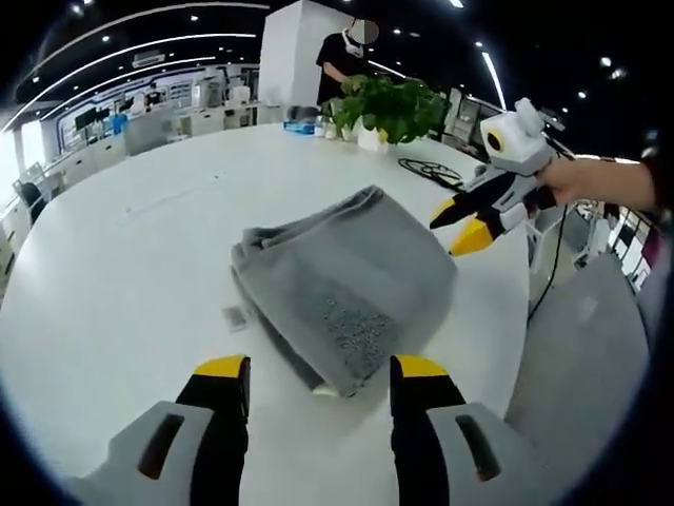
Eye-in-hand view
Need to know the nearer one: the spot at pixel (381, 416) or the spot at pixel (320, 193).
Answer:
That's the spot at pixel (381, 416).
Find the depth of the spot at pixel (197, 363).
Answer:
I'd say 14.2 cm.
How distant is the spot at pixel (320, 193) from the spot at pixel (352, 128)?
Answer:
Just about 46.5 cm.
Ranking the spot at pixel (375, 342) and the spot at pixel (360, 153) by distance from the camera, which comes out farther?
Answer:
My answer is the spot at pixel (360, 153).
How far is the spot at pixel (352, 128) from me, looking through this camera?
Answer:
Approximately 68.8 cm.
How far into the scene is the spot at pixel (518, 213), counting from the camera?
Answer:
I'd say 16.9 cm.
